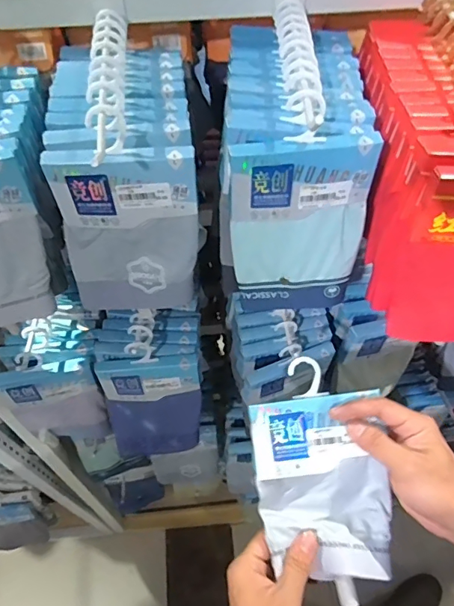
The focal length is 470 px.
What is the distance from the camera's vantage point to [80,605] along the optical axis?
1.392 metres

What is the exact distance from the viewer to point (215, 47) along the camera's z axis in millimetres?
583

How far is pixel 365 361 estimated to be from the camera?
0.665 m

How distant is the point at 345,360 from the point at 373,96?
0.325 m

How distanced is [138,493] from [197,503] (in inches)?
13.02

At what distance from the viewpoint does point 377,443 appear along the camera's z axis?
0.399 meters

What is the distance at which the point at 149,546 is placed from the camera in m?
1.471

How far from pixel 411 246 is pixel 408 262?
0.61 inches

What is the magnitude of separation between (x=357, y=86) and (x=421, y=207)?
136 mm

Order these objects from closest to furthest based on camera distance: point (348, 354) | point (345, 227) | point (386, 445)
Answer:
point (386, 445)
point (345, 227)
point (348, 354)

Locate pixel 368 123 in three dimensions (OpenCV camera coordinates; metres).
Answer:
(0.119, -0.149, 0.405)

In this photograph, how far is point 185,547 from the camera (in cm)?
149.0

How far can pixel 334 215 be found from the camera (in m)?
0.431

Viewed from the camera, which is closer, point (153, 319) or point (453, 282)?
point (453, 282)

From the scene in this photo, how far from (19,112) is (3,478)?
0.892m

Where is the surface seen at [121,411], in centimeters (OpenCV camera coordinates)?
(-14.2, 14.9, 63.0)

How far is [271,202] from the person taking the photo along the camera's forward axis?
0.411m

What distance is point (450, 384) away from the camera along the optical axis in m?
0.730

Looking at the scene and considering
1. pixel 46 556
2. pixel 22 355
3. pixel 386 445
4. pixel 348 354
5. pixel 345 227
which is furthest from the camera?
pixel 46 556

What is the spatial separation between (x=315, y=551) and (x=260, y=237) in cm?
28.3

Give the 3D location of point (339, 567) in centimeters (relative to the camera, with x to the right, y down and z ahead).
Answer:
(9.9, 23.1, 39.9)

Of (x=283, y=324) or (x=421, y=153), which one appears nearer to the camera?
(x=421, y=153)

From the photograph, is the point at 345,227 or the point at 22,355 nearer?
the point at 345,227
